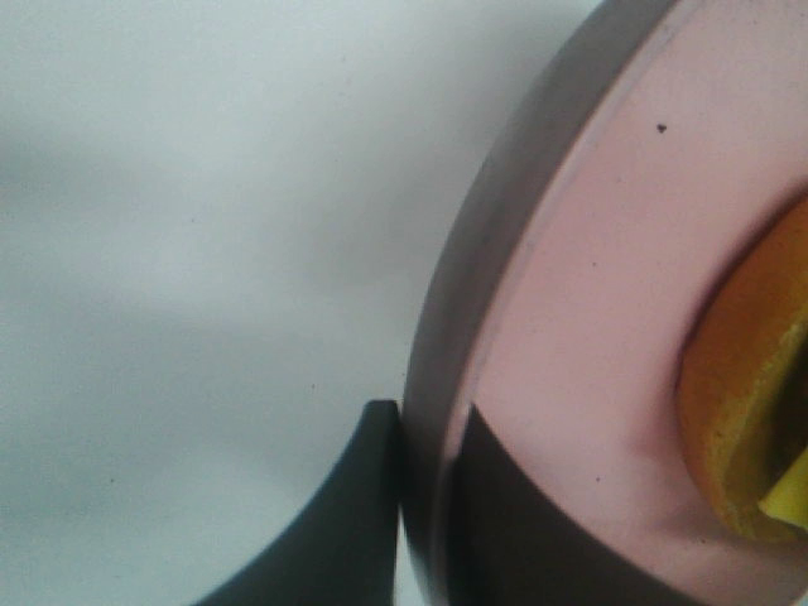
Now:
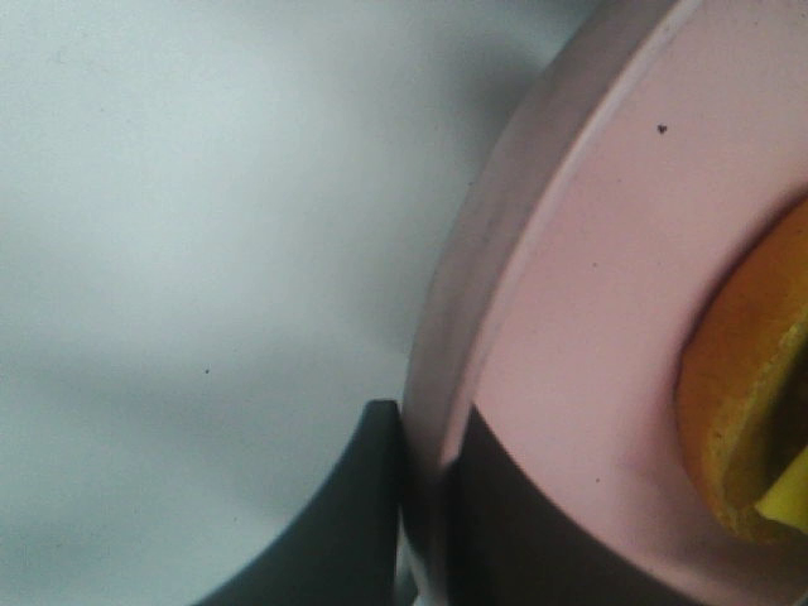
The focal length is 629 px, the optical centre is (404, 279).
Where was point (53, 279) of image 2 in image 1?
hidden
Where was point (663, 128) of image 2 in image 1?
moved
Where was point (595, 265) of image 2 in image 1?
moved
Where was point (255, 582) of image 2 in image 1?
on the gripper
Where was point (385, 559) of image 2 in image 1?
on the gripper
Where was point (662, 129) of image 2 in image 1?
moved
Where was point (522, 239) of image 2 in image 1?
moved
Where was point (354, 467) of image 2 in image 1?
on the gripper
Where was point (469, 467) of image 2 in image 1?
on the gripper
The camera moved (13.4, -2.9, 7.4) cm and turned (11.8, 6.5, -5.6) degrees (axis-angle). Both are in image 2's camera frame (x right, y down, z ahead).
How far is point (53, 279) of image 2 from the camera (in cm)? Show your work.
Same point in image 1: hidden, so can't triangulate
Estimated depth ≈ 16.8 cm
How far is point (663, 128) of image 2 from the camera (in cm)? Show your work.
Same point in image 1: it moved, so can't triangulate
Estimated depth ≈ 11.7 cm
